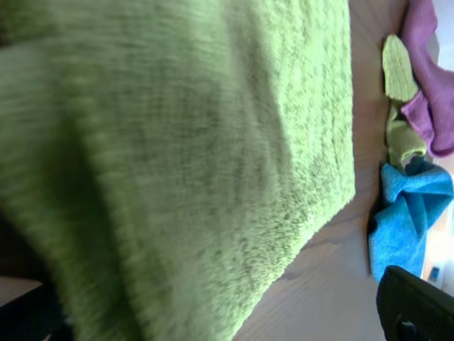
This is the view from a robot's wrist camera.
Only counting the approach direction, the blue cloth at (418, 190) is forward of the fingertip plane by 28.8 centimetres.
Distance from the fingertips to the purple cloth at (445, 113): 37.0 centimetres.
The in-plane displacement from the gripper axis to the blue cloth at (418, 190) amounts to 24.4 centimetres right and 13.3 centimetres down.
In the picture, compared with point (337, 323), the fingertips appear higher.
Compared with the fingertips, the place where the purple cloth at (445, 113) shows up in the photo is higher.
